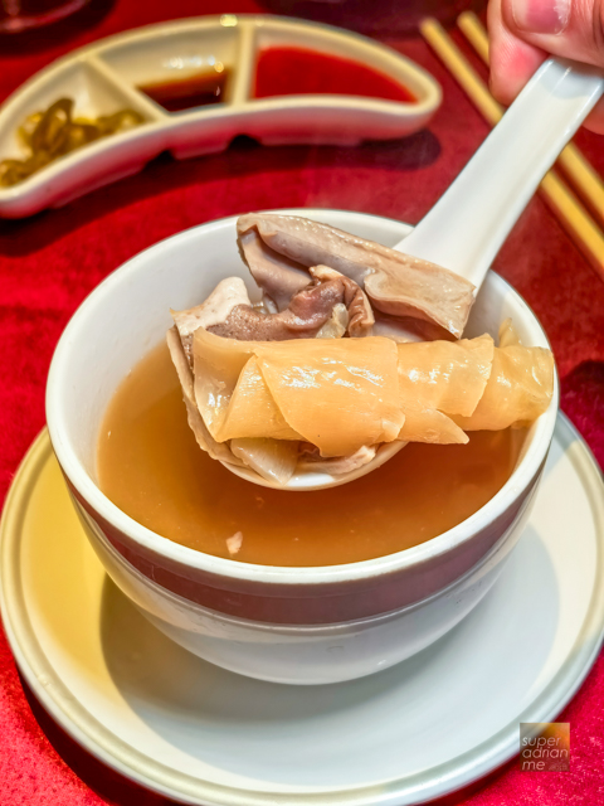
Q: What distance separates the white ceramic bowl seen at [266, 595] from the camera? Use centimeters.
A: 21.2
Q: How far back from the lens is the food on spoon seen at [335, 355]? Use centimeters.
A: 24.6
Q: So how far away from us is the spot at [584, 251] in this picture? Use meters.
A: 0.361
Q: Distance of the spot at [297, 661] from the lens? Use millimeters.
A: 227
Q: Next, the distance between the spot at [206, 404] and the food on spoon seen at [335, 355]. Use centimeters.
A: 3.4
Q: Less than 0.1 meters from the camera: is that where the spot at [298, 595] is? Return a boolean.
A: false
